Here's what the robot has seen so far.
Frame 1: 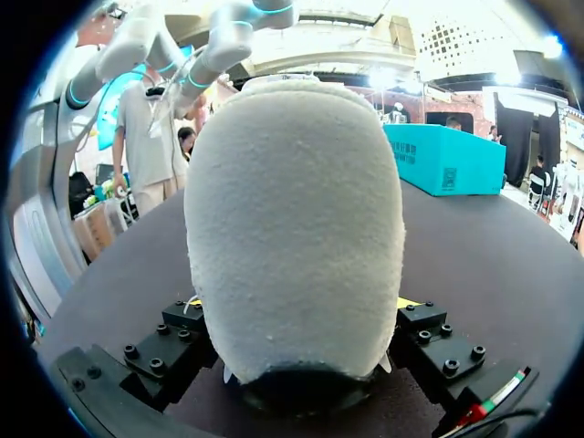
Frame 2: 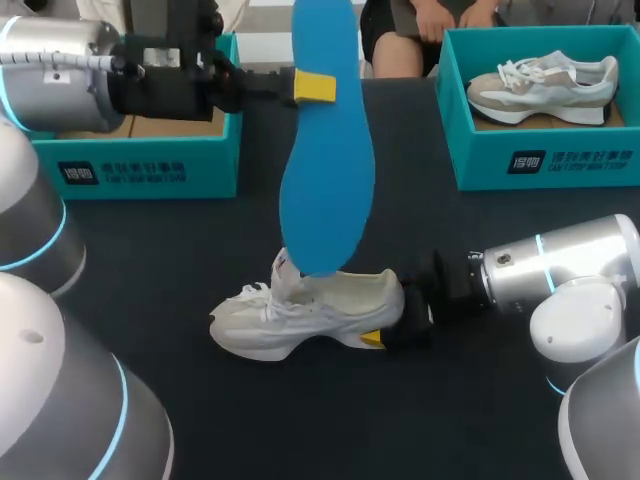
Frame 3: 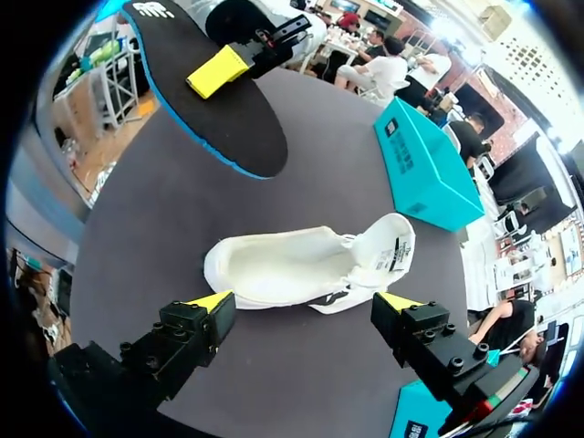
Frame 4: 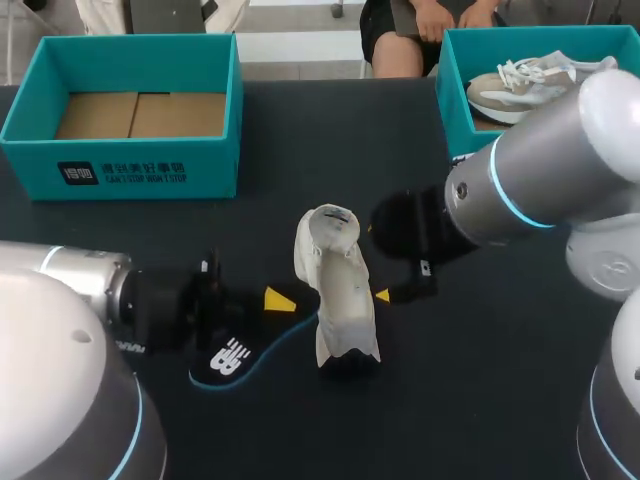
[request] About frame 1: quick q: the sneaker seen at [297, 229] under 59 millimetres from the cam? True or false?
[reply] true
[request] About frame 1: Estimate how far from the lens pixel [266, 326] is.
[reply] 46 millimetres
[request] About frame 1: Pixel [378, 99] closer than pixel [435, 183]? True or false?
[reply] false
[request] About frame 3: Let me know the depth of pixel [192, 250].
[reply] 244 millimetres
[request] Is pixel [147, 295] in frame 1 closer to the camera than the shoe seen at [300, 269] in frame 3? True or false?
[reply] true
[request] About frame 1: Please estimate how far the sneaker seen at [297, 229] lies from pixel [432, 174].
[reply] 380 millimetres
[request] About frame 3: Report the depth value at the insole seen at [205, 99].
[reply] 92 millimetres
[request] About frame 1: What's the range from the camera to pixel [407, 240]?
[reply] 197 millimetres
